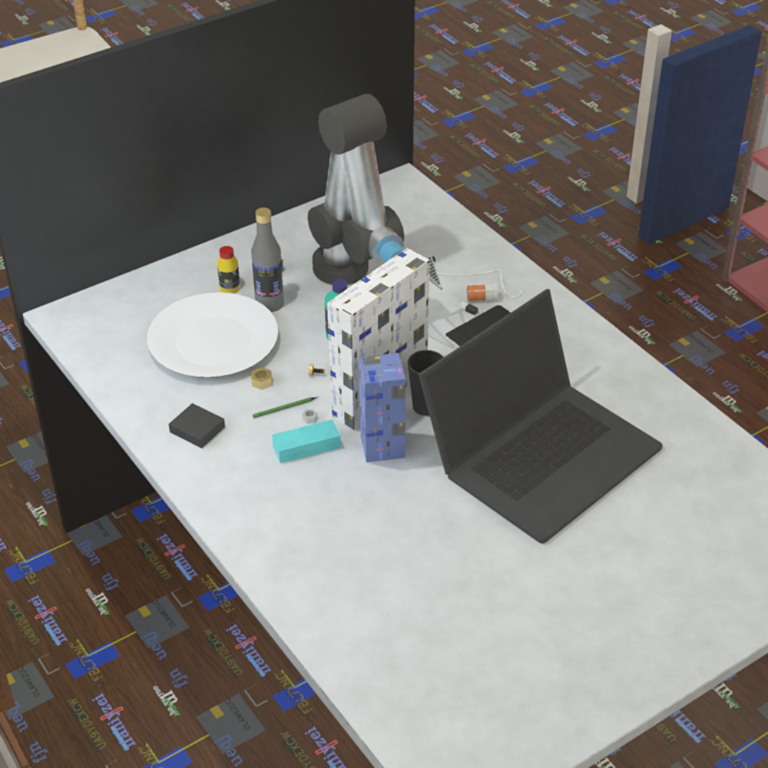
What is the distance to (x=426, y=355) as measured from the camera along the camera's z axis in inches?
108.73

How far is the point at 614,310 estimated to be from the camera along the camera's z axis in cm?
407.1

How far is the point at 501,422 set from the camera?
8.925 feet

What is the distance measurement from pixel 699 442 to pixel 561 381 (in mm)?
285

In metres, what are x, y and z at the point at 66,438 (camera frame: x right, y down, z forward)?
(-0.714, 0.123, 3.291)

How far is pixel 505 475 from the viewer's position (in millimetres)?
2654

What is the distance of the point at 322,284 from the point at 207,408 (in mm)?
434

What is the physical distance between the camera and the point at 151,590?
3334 mm

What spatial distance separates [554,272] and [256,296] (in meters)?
1.42

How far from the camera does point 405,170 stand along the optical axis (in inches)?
134.08

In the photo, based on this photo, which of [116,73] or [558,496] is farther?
[116,73]

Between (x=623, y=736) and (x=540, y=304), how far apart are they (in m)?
0.84

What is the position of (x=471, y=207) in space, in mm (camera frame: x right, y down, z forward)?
(267, -534, 4439)

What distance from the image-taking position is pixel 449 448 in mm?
2643

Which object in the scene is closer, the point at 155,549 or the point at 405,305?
the point at 405,305

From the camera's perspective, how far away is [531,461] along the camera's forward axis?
267.7 centimetres

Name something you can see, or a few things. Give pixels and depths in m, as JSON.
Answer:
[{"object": "plate", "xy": [212, 334], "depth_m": 2.963}]

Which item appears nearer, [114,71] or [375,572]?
[375,572]
